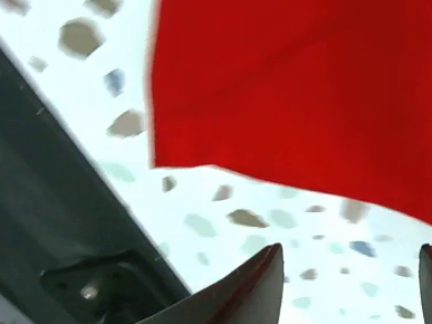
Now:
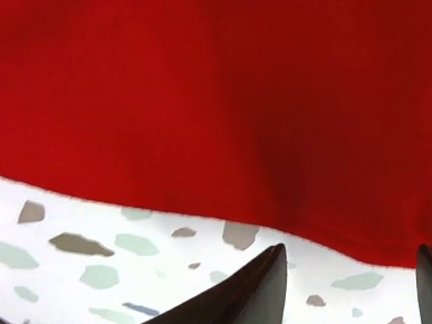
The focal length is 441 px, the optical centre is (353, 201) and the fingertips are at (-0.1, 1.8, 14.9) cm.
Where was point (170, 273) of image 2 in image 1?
[301, 243]
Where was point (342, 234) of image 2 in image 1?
[426, 207]
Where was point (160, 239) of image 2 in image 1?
[299, 214]
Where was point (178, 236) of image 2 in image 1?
[310, 211]
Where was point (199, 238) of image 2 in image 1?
[324, 213]
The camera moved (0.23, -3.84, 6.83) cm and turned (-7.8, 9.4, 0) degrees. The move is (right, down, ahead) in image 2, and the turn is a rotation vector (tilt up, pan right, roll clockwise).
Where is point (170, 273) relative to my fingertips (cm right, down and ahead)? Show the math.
Match in image 1: (301, 243)
Lens distortion: small
With the camera's turn undone = (301, 243) rotated by (7.8, -9.4, 0) degrees = (226, 183)
Parallax in y = 183 − 273 = -90 px
Pixels from centre = 183 − 201 = -18 px
Depth = (focal length × move down − pixels from centre × move ahead) ÷ parallax = (441 × (-3.84) − (-18) × 6.83) ÷ (-90) = (-1693.44 − (-122.94)) ÷ (-90) = -1570.5 ÷ (-90) = 17.4 cm
Right of the camera = (x − centre x) × depth ÷ focal length = (170 − 353) × 17.4 ÷ 441 = -7.2 cm
Down from the camera = (y − centre y) × depth ÷ focal length = (273 − 201) × 17.4 ÷ 441 = 2.8 cm
Offset = (right, down, depth) − fingertips = (-7.2, 2.8, 17.4) − (-0.1, 1.8, 14.9) = (-7.1, 1.0, 2.5) cm
If I closed now, would that point be between the fingertips? no
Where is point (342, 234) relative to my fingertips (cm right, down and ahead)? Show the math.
Match in image 1: (426, 207)
Lens distortion: small
With the camera's turn undone = (426, 207) rotated by (7.8, -9.4, 0) degrees = (353, 147)
Parallax in y = 147 − 234 = -87 px
Pixels from centre = 147 − 201 = -54 px
Depth = (focal length × move down − pixels from centre × move ahead) ÷ parallax = (441 × (-3.84) − (-54) × 6.83) ÷ (-87) = (-1693.44 − (-368.82)) ÷ (-87) = -1324.62 ÷ (-87) = 15.2 cm
Right of the camera = (x − centre x) × depth ÷ focal length = (342 − 353) × 15.2 ÷ 441 = -0.4 cm
Down from the camera = (y − centre y) × depth ÷ focal length = (234 − 201) × 15.2 ÷ 441 = 1.1 cm
Offset = (right, down, depth) − fingertips = (-0.4, 1.1, 15.2) − (-0.1, 1.8, 14.9) = (-0.3, -0.7, 0.3) cm
If I closed now, would that point be between the fingertips? maybe
